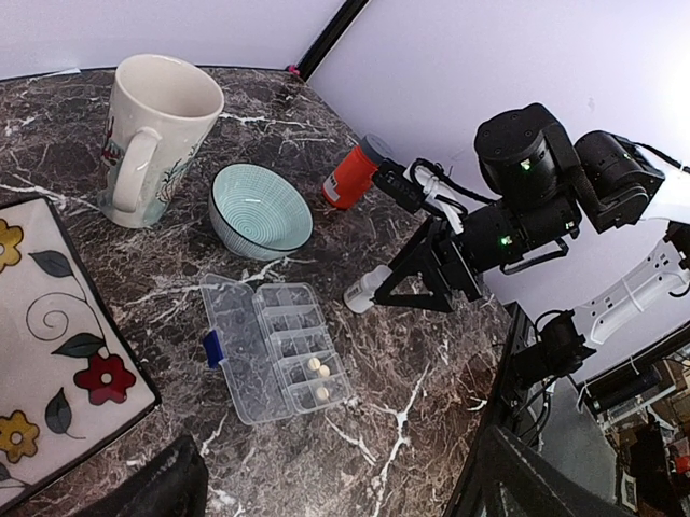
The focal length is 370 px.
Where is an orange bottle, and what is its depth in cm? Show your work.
Location: (348, 182)
Edge pixels: (330, 203), (383, 142)
Size in pixels = √((383 − 330)² + (203 − 142)²) = 81 px
Real size ≈ 11.4 cm
Distance from the camera = focal length × real size / size in pixels = 370 × 11.4 / 81 = 52.1 cm
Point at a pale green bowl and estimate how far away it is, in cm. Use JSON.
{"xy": [262, 221], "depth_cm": 39.4}
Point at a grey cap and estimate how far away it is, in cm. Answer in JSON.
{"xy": [374, 148], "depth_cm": 46.6}
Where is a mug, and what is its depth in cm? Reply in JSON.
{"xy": [166, 102], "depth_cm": 28.5}
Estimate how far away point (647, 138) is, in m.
0.49
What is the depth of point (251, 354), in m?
0.32
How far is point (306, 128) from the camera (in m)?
0.62
